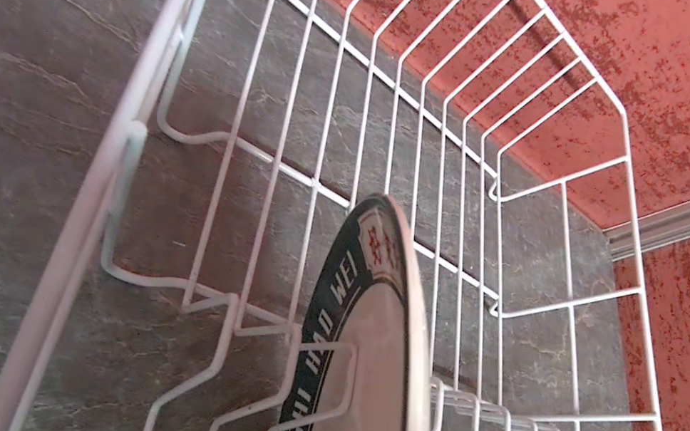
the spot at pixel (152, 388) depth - 215 millimetres
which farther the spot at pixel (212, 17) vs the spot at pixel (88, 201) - The spot at pixel (212, 17)
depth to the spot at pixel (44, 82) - 236 millimetres
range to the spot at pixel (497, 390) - 361 millimetres
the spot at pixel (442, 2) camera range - 391 millimetres
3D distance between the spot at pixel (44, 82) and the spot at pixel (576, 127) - 455 millimetres
